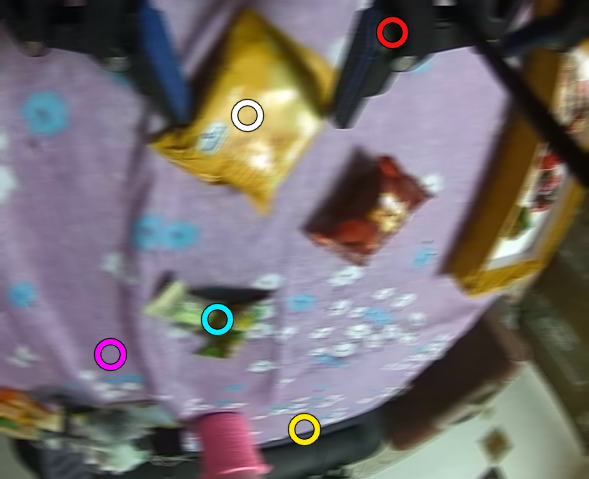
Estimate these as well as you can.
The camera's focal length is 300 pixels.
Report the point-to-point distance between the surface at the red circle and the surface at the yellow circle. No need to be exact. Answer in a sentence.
A string stretched from the surface at the red circle to the surface at the yellow circle would measure 27 inches.

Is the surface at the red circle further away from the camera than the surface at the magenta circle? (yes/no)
no

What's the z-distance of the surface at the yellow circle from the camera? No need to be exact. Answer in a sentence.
The scene depth at the surface at the yellow circle is 22 inches.

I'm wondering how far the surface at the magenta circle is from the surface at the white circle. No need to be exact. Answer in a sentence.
The surface at the white circle and the surface at the magenta circle are 9 inches apart.

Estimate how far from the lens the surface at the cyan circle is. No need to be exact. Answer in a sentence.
Relative to the camera, the surface at the cyan circle sits at a depth of 8 inches.

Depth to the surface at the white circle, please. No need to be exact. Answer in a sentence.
The surface at the white circle sits 4 inches from the camera.

